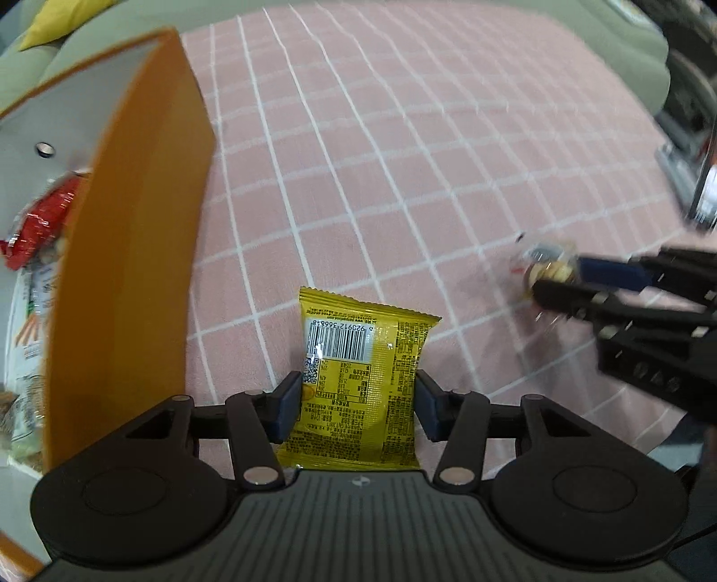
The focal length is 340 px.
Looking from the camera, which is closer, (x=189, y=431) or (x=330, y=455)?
(x=189, y=431)

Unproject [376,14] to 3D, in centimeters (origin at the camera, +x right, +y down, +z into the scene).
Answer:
(2.2, -36.8, 31.4)

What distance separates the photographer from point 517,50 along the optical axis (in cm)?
31.1

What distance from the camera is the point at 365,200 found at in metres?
0.218

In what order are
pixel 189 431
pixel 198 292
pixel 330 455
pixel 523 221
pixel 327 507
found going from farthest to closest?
pixel 523 221 > pixel 198 292 > pixel 330 455 > pixel 189 431 > pixel 327 507

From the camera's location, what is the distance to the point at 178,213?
172 mm

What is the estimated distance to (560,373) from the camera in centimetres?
19.1

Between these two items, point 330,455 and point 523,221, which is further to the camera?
point 523,221

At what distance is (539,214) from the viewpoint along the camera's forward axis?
0.226m

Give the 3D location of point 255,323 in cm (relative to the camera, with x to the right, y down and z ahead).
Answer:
(-6.1, 1.4, 18.9)

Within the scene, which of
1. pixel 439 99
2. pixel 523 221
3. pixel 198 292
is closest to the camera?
pixel 198 292

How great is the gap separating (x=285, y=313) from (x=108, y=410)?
0.375 feet

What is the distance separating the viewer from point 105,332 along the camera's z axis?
10.2 cm

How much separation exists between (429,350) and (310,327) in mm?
81

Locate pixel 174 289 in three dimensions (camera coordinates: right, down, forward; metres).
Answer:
(-0.104, -0.005, 0.169)

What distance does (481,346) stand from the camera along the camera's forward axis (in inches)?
7.61

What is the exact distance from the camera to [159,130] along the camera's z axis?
0.138m

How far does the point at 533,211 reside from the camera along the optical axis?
0.742 ft

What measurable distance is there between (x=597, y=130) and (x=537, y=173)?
152 millimetres

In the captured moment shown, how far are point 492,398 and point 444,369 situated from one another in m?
0.036

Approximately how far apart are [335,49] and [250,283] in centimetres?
26.7

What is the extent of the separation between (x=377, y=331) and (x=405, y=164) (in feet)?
0.480

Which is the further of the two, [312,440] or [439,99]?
[439,99]
